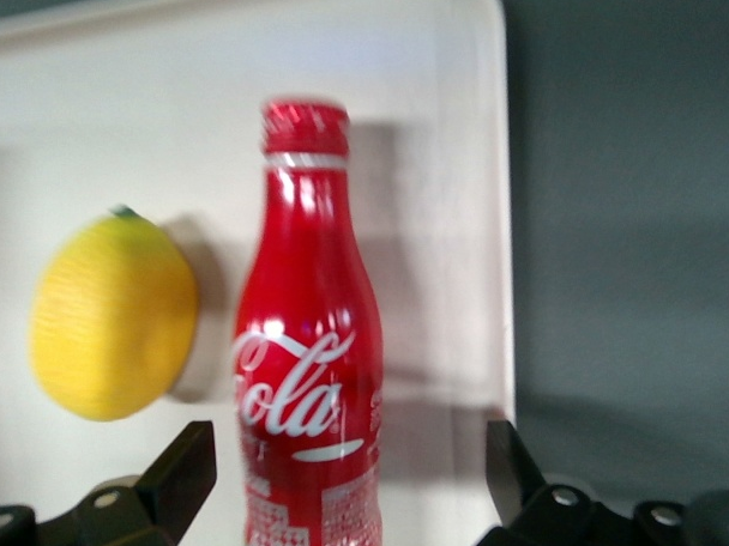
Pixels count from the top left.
**Question:** Estimate, in the real 3D scene, the distance from the spot at (x=397, y=242) to the spot at (x=301, y=96).
**Answer:** Around 2.7 inches.

**Question:** what is distance between the silver screw at (x=100, y=501) and the spot at (x=238, y=224)
**Answer:** Roughly 4.8 inches.

**Question:** Check: the spot at (x=48, y=389) nearer than 4.3 inches to camera? Reply YES or NO.
**Answer:** NO

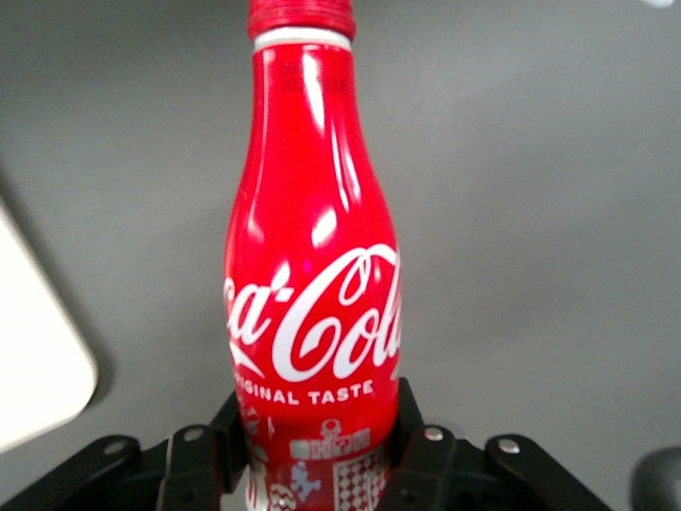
**Question:** Estimate, in the real 3D scene, the distance from the bottle at (x=311, y=289) to the spot at (x=318, y=282).
**Answer:** Around 0.1 inches.

**Question:** what is distance between the spot at (x=555, y=217) and the spot at (x=479, y=240)
**Answer:** Roughly 2.4 inches.

**Question:** Check: the spot at (x=479, y=240) nearer than 20 inches to camera? Reply YES or NO.
**Answer:** YES

